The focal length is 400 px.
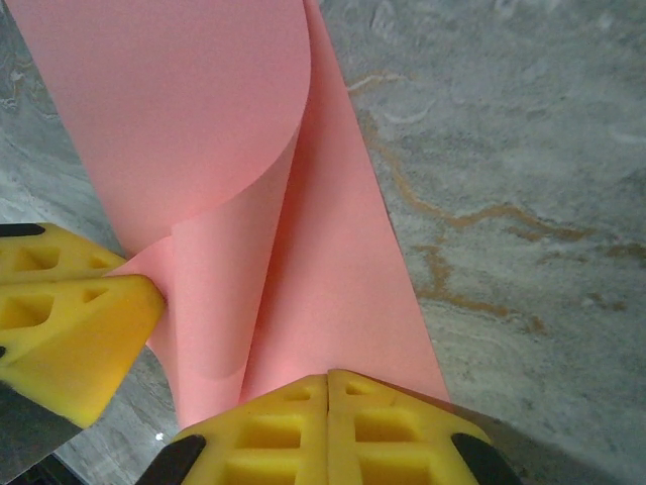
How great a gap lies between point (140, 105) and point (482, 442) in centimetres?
10.8

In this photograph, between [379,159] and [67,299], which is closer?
[379,159]

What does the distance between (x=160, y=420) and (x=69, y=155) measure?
0.372 ft

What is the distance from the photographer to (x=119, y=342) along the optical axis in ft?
0.344

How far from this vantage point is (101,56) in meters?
0.107

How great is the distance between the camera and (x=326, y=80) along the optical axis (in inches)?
2.68

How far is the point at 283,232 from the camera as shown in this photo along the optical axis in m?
0.084

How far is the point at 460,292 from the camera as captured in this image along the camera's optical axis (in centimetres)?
6.7

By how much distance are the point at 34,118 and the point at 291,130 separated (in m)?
0.124

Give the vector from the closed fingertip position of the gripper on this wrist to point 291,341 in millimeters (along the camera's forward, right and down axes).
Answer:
(1, -9, -12)

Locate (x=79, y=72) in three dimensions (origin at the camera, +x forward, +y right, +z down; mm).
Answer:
(116, -73, -51)

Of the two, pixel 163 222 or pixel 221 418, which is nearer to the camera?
pixel 221 418

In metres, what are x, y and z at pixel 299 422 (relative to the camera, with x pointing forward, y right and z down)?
(0.070, -0.004, 0.032)

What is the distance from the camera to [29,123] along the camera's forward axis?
148 mm

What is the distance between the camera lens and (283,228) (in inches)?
3.29

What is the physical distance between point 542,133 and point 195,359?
0.088m

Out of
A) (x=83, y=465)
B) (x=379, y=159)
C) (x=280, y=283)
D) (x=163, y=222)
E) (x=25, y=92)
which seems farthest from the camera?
(x=83, y=465)

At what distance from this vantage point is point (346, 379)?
3.33 inches

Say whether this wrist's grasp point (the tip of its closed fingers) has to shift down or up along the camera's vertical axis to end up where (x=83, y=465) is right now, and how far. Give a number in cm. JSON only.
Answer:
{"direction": "down", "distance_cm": 13.1}

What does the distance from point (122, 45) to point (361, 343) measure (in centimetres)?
9.4

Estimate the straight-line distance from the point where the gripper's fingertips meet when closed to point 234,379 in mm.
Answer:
27

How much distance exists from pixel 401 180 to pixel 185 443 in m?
0.055

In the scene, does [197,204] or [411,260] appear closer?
[411,260]

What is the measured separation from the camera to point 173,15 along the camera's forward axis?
85 millimetres

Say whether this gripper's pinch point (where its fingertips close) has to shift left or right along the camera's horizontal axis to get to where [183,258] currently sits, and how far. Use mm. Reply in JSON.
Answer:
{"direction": "left", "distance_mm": 31}

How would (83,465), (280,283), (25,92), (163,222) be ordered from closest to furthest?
(280,283) → (163,222) → (25,92) → (83,465)

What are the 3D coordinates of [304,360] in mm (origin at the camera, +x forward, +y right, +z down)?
(94, -5, 28)
